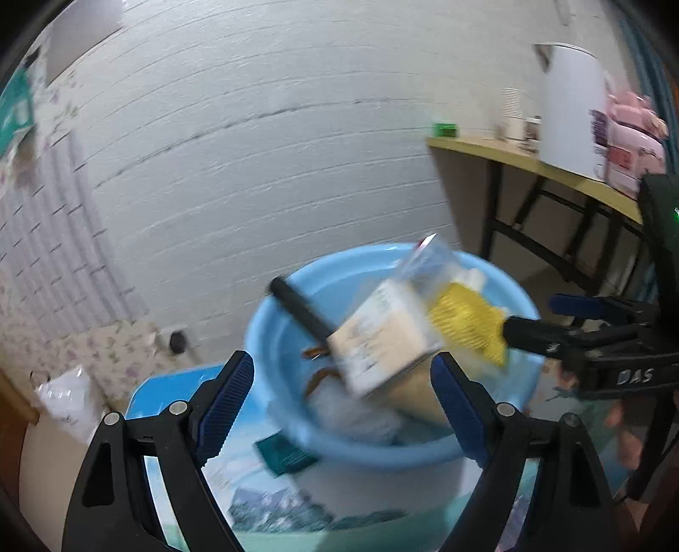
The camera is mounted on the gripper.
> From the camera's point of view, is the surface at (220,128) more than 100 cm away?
no
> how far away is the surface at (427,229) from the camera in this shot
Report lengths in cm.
75.6 cm
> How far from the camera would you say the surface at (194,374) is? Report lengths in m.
0.299 m
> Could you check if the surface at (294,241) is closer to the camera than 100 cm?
yes
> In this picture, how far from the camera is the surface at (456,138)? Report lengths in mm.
546 mm
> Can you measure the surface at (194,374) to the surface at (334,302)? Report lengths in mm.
217 mm
